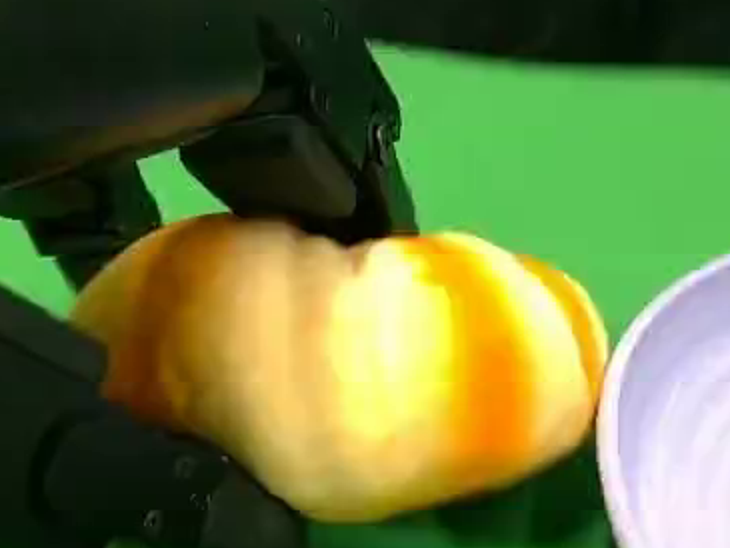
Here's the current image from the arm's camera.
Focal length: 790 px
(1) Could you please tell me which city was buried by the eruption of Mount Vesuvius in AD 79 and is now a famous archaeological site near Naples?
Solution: That city was Pompeii.
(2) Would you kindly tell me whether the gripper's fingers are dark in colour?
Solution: Yes, the gripper's fingers are black.
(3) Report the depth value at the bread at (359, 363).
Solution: It's 119 mm away.
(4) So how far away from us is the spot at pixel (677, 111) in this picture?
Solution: 348 mm, roughly.
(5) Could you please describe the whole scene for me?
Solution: A black robotic gripper is around a golden-brown and cream item that looks like a bread roll, above a bright green surface. Part of a pale, round dish is visible at the right edge.
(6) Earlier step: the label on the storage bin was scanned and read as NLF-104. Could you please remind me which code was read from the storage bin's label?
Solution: NLF-104
